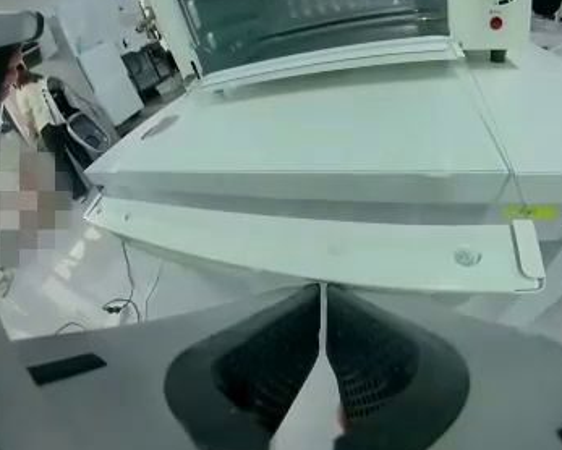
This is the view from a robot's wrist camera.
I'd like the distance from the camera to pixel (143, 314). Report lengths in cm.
118.6 centimetres
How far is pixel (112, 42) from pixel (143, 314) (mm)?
3726 millimetres
